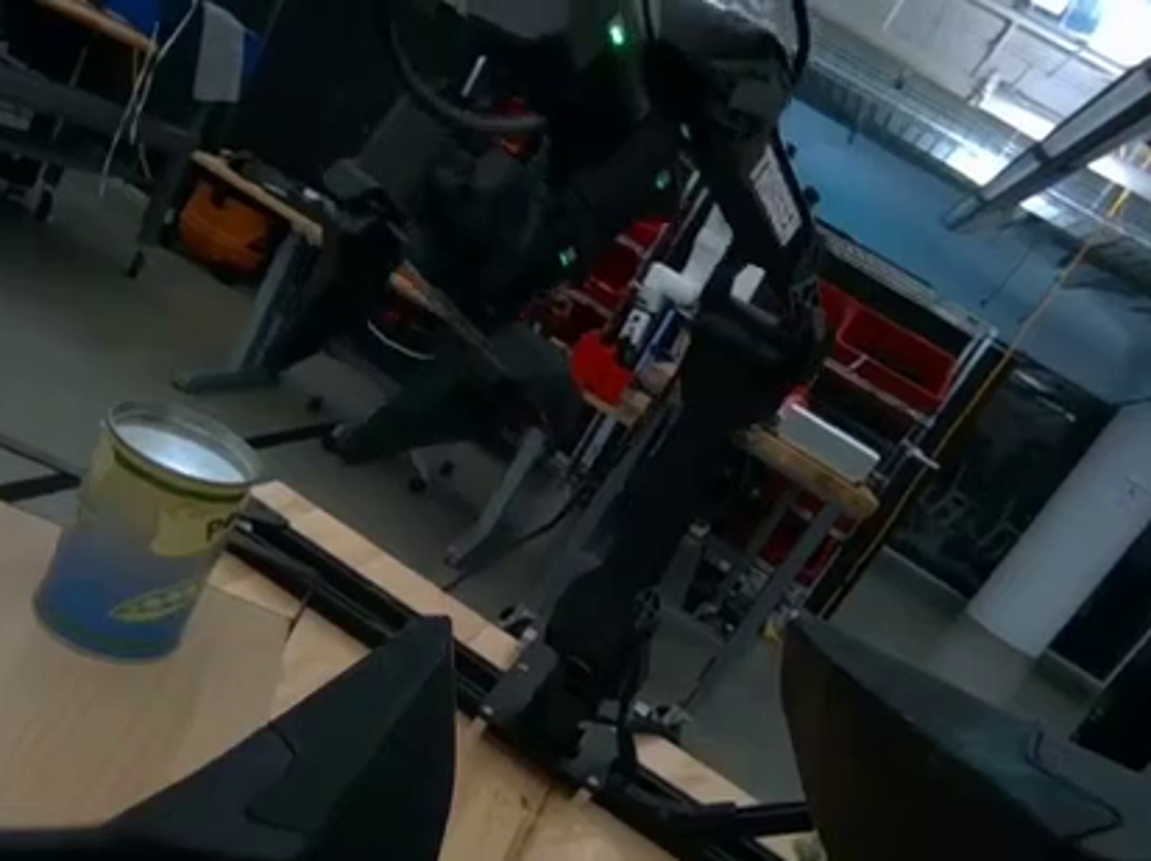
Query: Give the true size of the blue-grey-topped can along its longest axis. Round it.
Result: about 5 inches
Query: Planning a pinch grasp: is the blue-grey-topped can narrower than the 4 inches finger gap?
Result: yes
